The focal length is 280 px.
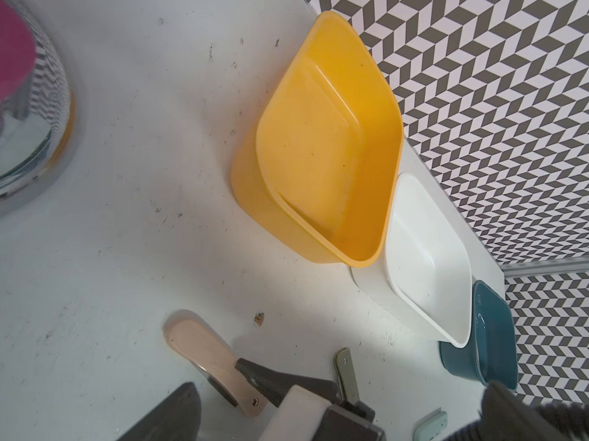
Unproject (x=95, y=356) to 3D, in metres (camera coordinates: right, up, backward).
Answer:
(-0.124, -0.081, -0.195)

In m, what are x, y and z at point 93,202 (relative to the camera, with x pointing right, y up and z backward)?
(-0.133, 0.011, -0.211)

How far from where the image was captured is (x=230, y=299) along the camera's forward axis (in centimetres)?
25.5

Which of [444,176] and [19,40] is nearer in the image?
[19,40]

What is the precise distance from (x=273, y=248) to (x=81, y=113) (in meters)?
0.174

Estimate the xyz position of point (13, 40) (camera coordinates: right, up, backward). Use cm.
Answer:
(-16.1, 9.8, -19.3)

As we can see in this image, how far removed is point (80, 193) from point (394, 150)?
1.053 ft

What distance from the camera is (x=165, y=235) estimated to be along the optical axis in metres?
0.234

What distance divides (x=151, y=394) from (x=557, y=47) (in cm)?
59.9

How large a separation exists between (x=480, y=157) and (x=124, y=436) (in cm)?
65.7

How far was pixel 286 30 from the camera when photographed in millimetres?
373

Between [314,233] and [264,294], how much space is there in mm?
81

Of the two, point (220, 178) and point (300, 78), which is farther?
point (300, 78)

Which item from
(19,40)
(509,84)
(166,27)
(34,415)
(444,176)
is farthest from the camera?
(444,176)

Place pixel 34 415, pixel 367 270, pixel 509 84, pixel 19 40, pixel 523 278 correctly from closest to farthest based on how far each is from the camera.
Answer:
pixel 34 415 → pixel 19 40 → pixel 367 270 → pixel 509 84 → pixel 523 278

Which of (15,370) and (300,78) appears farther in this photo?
(300,78)

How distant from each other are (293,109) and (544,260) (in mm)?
895

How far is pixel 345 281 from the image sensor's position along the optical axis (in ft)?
1.151

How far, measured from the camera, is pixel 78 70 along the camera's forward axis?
8.74 inches

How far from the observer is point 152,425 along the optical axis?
0.246 ft

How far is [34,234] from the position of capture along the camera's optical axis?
0.190 metres

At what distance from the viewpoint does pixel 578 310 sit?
692mm

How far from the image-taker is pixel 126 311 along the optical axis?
0.209 metres
